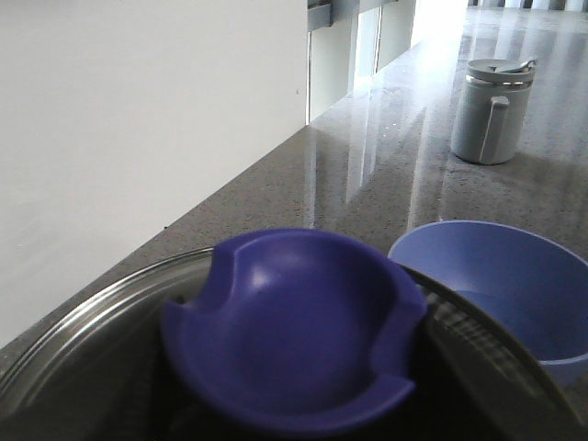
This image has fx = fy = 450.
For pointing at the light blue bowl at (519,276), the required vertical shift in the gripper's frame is down.
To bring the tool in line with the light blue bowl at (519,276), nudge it right.
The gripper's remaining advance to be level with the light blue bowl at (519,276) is 0.22 m.
